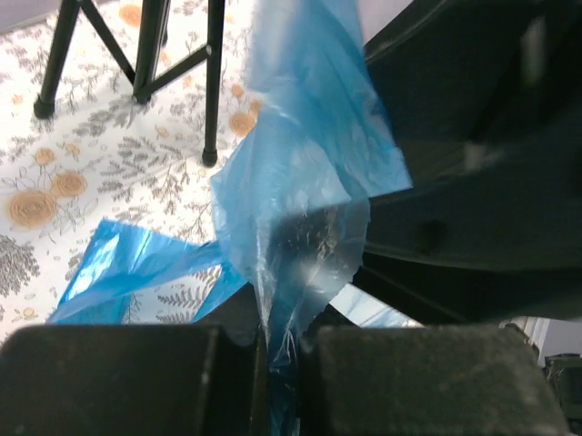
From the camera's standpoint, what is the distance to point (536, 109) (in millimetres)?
95

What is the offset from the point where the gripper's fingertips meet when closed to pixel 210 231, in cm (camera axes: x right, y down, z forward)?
(-8.3, -0.7, 26.4)

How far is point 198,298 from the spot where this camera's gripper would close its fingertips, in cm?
25.7

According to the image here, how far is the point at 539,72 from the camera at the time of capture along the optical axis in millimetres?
95

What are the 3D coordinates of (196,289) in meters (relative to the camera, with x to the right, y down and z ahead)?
(-0.094, 0.073, 0.384)

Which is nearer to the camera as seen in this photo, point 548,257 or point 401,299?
point 548,257

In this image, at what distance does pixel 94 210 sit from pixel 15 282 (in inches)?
3.74

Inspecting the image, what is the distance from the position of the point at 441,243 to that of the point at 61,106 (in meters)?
0.441

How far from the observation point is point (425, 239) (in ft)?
0.252

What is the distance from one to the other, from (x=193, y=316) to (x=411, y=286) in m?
0.310

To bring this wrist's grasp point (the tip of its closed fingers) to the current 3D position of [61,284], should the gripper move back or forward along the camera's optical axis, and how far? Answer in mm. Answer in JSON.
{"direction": "forward", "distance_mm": 185}

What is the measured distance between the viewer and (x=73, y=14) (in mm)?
281

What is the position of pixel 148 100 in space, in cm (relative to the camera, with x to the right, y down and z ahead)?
(-16.1, -14.4, 42.3)

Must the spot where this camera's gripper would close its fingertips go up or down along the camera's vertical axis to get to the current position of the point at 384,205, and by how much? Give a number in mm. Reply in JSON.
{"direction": "up", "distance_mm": 22}

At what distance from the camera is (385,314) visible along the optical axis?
0.463 metres

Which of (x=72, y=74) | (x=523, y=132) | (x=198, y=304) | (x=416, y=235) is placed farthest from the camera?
(x=72, y=74)

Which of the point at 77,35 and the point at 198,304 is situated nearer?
the point at 198,304

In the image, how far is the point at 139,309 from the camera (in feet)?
1.164

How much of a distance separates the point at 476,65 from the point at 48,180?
0.390 m

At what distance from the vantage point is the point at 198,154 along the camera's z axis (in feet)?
1.440

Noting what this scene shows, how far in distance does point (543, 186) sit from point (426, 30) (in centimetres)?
6.7

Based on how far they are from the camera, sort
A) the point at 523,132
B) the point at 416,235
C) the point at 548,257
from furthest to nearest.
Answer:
the point at 523,132, the point at 416,235, the point at 548,257

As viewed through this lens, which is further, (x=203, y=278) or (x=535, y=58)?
(x=203, y=278)

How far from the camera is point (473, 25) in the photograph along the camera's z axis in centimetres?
9.9

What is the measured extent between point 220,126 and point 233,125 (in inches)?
0.72

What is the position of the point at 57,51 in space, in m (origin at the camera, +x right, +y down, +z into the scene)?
(-0.198, -0.149, 0.309)

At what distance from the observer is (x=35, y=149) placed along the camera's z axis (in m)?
0.364
